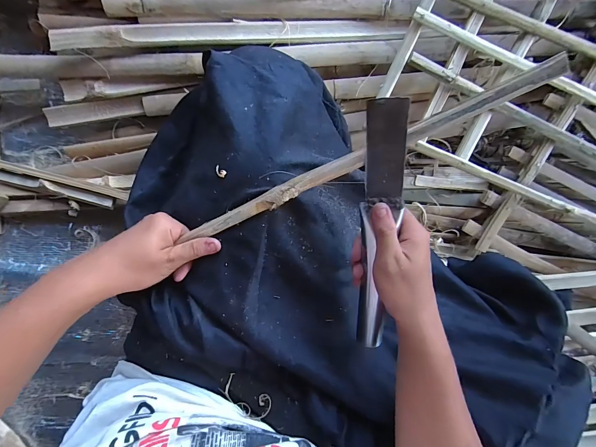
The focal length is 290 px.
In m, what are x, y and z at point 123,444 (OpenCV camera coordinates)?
(-0.155, 0.196, 0.260)

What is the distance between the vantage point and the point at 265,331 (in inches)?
12.23

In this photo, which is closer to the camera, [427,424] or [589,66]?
[427,424]

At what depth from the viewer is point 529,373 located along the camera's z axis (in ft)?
1.137

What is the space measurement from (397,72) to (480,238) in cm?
29.0

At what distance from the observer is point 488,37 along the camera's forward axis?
0.433m

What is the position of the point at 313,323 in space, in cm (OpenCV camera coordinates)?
(1.8, 11.9, 34.9)

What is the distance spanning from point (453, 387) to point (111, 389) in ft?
1.231

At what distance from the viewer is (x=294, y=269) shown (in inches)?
12.86

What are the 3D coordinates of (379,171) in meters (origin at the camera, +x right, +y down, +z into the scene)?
(0.075, -0.048, 0.270)

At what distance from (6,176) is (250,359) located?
518 millimetres

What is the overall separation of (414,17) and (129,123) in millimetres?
457

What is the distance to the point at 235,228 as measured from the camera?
0.995 ft

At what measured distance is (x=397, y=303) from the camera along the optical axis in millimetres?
272

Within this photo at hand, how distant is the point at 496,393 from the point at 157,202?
1.539 feet

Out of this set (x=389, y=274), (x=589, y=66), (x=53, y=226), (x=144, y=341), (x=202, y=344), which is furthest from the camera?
(x=53, y=226)

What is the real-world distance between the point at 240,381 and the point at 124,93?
1.469ft

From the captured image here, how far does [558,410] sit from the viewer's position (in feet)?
1.103

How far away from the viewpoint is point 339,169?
0.894 feet

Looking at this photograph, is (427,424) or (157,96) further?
(157,96)

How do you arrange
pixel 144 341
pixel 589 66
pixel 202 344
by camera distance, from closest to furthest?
1. pixel 202 344
2. pixel 144 341
3. pixel 589 66

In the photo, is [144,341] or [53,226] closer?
[144,341]

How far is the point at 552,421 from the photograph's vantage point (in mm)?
334
